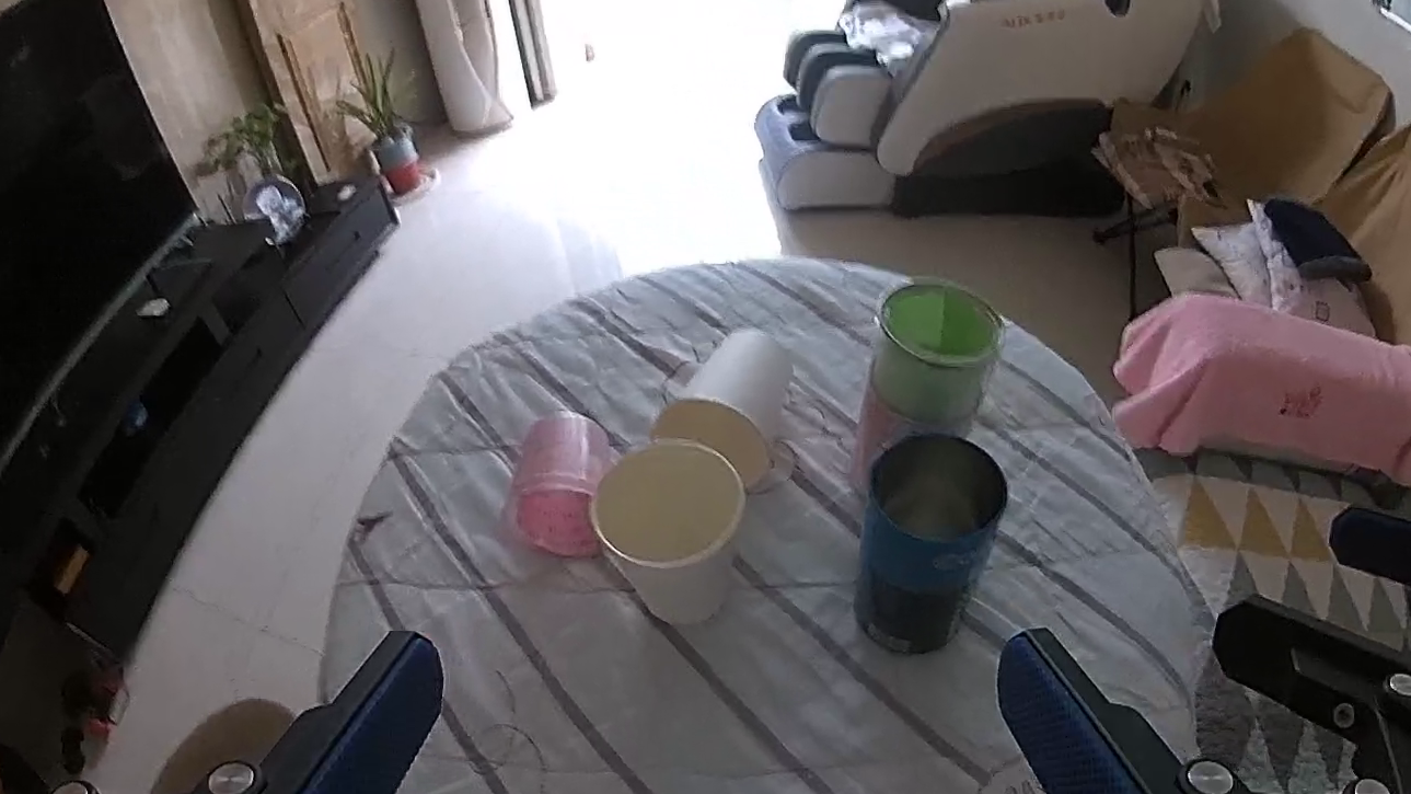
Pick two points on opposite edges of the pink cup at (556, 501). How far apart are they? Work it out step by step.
Actual span ≈ 8.7 cm
Edge pixels: (548, 553), (571, 411)
Span in the image = sqrt((571 - 548)^2 + (553 - 411)^2) = 144 px
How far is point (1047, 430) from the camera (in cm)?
43.9
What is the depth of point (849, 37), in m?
1.774
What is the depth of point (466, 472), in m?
0.446
